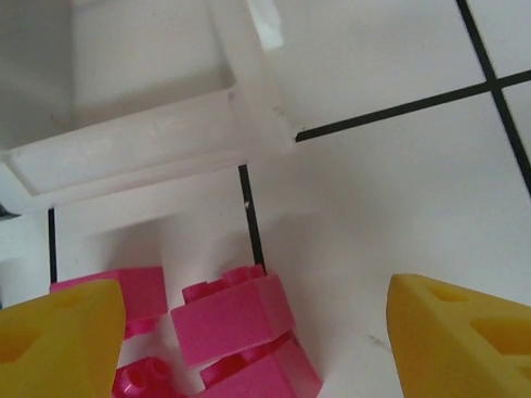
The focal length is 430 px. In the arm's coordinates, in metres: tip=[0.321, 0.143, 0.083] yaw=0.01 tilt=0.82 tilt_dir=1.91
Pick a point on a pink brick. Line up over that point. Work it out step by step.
Pink brick: at (235, 313)
Spot straight below the gripper: (317, 289)
Gap right in the picture ≈ -0.020 m
Gap up in the picture ≈ -0.007 m
Picture right, in the arm's axes = (cos(yaw), sin(yaw)) = (cos(0.01), sin(0.01)) = (1.000, 0.010)
Picture up, in the arm's axes = (-sin(yaw), cos(yaw)) = (-0.010, 1.000)
Move = gap right × picture right + gap up × picture up = -0.020 × (1.000, 0.010) + (-0.007) × (-0.010, 1.000) = (-0.020, -0.007) m
Target = tip + move = (0.321, 0.143) + (-0.020, -0.007) = (0.301, 0.136) m
Length of the move = √((-0.020)² + (-0.007)²) = 0.021 m
Lined up before the move (within 0.02 m)? 0.021 ≥ 0.02, so no
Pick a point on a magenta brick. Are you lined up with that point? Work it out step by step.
Magenta brick: at (143, 290)
Spot straight below the gripper: (317, 289)
Gap right in the picture ≈ -0.063 m
Gap up in the picture ≈ 0.001 m
Picture right, in the arm's axes = (cos(yaw), sin(yaw)) = (cos(0.01), sin(0.01)) = (1.000, 0.010)
Picture up, in the arm's axes = (-sin(yaw), cos(yaw)) = (-0.010, 1.000)
Move = gap right × picture right + gap up × picture up = -0.063 × (1.000, 0.010) + 0.001 × (-0.010, 1.000) = (-0.063, 0.000) m
Target = tip + move = (0.321, 0.143) + (-0.063, 0.000) = (0.258, 0.143) m
Length of the move = √((-0.063)² + 0.000²) = 0.063 m
Lined up (within 0.02 m)? 0.063 ≥ 0.02, so no
